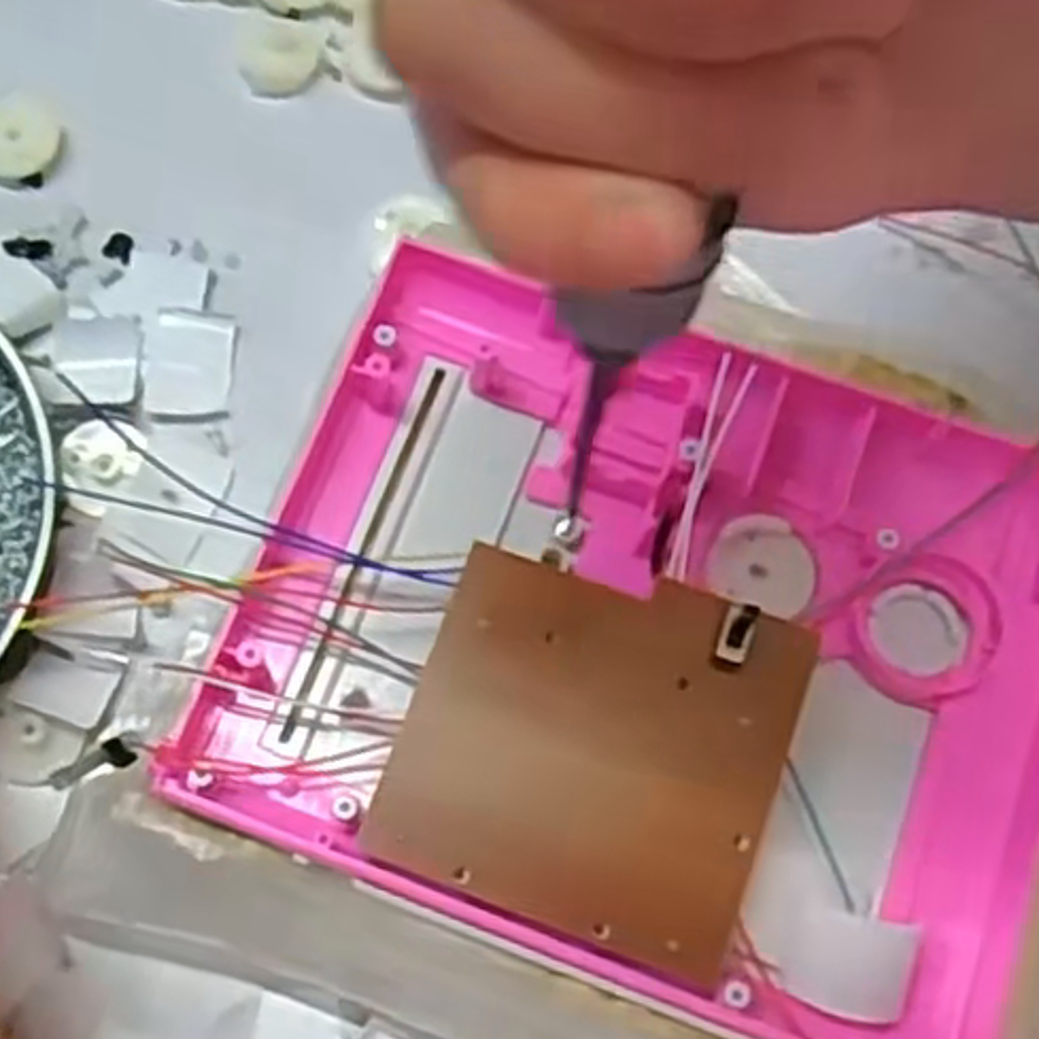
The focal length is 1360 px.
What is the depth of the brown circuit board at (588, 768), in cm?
26.9
